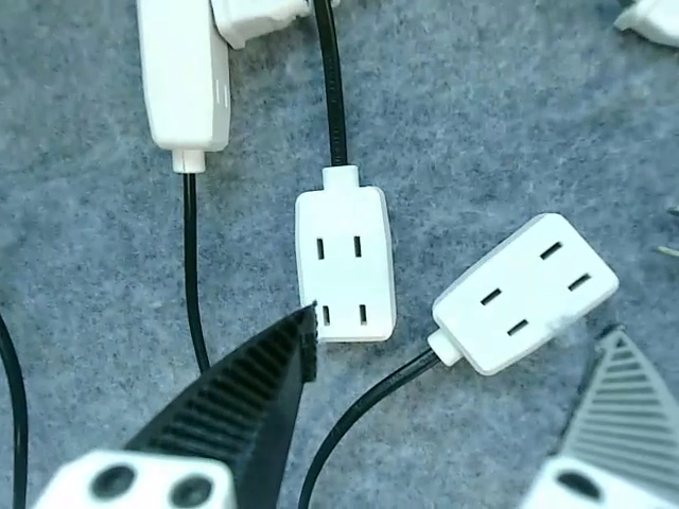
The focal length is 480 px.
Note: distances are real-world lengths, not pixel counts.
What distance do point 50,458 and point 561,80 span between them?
0.25 meters

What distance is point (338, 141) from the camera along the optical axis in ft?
0.57

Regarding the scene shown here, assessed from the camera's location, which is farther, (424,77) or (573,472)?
(424,77)

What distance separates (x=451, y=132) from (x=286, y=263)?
0.08m

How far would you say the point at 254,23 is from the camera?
0.16 meters

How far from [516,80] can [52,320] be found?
0.21 metres

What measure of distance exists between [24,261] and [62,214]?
0.088 feet

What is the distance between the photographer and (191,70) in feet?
0.53

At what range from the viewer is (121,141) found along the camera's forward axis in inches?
7.69

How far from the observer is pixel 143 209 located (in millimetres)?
195

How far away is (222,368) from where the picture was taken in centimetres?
10.5

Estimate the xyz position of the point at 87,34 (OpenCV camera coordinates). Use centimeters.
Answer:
(-10.1, -9.1, 19.6)

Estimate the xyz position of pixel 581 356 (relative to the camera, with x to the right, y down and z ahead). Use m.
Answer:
(0.086, 0.035, 0.169)

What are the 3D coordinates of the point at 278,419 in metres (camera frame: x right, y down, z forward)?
(-0.012, 0.035, 0.103)

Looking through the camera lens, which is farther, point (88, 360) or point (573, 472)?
point (88, 360)

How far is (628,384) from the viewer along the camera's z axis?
0.310 ft

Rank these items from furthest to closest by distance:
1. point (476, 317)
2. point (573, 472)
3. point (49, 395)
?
point (49, 395) → point (476, 317) → point (573, 472)

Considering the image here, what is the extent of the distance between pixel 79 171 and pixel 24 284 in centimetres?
5.5

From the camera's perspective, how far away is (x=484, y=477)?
0.579ft

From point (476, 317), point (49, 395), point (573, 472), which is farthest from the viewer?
point (49, 395)

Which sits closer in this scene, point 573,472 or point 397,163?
point 573,472

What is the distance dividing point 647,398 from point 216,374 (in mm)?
85

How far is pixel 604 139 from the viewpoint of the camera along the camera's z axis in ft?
0.54
